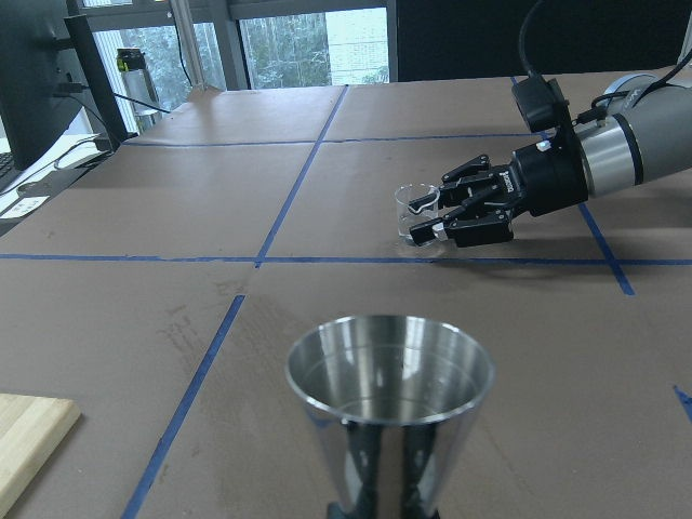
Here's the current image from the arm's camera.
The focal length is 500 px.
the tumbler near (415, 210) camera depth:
0.580 m.
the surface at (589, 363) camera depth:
0.423 m.
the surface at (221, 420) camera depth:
0.406 m.
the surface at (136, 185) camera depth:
0.832 m.
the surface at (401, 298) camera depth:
0.519 m.
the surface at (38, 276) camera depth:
0.616 m.
